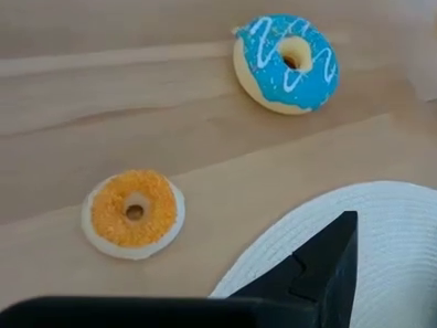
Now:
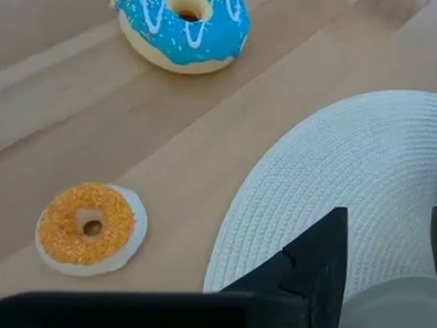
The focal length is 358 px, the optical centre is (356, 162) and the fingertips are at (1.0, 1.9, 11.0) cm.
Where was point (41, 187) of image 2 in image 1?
[108, 157]
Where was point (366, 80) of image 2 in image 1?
[412, 171]
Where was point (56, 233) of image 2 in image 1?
[107, 207]
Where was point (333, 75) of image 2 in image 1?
[386, 156]
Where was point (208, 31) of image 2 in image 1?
[302, 81]
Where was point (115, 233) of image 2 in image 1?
[155, 226]
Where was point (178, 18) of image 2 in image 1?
[283, 62]
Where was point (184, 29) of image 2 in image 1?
[285, 73]
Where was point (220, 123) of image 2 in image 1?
[277, 160]
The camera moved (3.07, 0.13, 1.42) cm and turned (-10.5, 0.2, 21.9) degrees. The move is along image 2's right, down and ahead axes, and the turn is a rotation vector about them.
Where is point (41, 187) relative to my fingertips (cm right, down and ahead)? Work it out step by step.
Match in image 1: (108, 157)
Lens distortion: small
Without the rotation = (108, 157) rotated by (10.5, -0.2, -21.9) degrees = (111, 186)
Shift in x = 111 - 41 = 70 px
Pixels from centre = 111 - 356 = -245 px
Depth = (focal length * move right - pixels from centre * move ahead) / shift = (358 * 3.07 - (-245) * 1.42) / 70 = (1099.06 - (-347.9)) / 70 = 1446.96 / 70 = 20.7 cm
Right of the camera ≈ -18.5 cm
Down from the camera ≈ 1.4 cm
From the fingertips = (right, down, depth) - fingertips = (-18.5, 1.4, 20.7) - (1.0, 1.9, 11.0) = (-19.5, -0.5, 9.7) cm
Between the fingers? no
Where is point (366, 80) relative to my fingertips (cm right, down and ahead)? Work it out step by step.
Match in image 1: (412, 171)
Lens distortion: small
Without the rotation = (412, 171) rotated by (10.5, -0.2, -21.9) degrees = (398, 85)
Shift in x = 398 - 366 = 32 px
Pixels from centre = 398 - 356 = 42 px
Depth = (focal length * move right - pixels from centre * move ahead) / shift = (358 * 3.07 - 42 * 1.42) / 32 = (1099.06 - 59.64) / 32 = 1039.42 / 32 = 32.5 cm
Right of the camera = (x - centre x) * depth / focal length = (366 - 356) * 32.5 / 358 = 0.9 cm
Down from the camera = (y - centre y) * depth / focal length = (80 - 162) * 32.5 / 358 = -7.4 cm
From the fingertips = (right, down, depth) - fingertips = (0.9, -7.4, 32.5) - (1.0, 1.9, 11.0) = (-0.1, -9.3, 21.5) cm
Between the fingers? no
